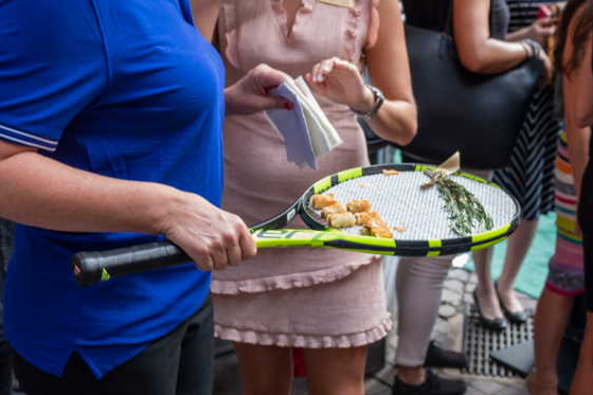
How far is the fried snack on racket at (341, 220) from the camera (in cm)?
154.2
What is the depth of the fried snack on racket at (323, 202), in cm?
164.9
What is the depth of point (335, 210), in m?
1.61
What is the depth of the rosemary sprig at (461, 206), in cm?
163.9
